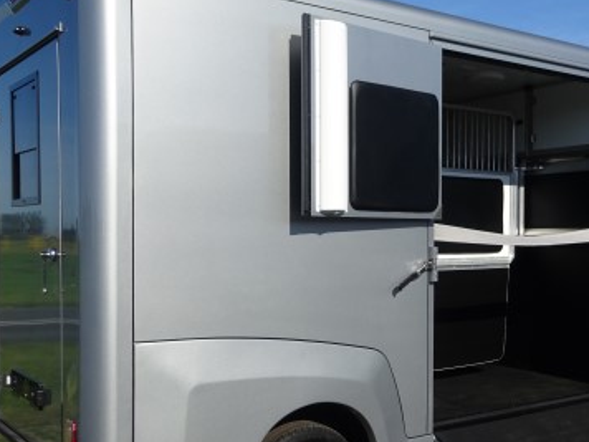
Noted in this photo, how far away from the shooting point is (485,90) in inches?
255

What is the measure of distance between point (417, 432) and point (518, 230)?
118 inches

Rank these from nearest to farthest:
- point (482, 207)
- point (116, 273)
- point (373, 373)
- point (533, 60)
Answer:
1. point (116, 273)
2. point (373, 373)
3. point (533, 60)
4. point (482, 207)

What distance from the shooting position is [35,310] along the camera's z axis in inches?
155

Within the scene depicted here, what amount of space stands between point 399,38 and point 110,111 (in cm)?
155

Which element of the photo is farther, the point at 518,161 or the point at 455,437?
the point at 518,161

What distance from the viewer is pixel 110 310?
130 inches

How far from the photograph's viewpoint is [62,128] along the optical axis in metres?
3.62

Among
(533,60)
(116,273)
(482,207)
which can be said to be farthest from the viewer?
(482,207)

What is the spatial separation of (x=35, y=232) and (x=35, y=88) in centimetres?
69

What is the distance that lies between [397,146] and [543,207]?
305cm

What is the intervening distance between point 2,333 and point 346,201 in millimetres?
2007

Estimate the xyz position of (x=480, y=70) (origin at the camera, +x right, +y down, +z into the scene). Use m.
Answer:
(1.32, -1.07, 5.68)

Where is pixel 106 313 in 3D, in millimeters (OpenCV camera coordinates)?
(-744, 371, 3290)

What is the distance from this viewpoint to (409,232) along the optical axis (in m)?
4.20

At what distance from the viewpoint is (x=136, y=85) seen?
3369 mm

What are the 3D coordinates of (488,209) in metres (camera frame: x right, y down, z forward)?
(1.59, -0.10, 6.52)

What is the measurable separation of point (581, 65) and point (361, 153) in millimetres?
2021

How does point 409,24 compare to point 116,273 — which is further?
point 409,24

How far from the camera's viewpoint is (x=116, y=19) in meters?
3.35

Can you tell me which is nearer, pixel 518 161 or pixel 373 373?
pixel 373 373

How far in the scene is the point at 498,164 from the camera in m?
6.68

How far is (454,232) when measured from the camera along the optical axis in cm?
486
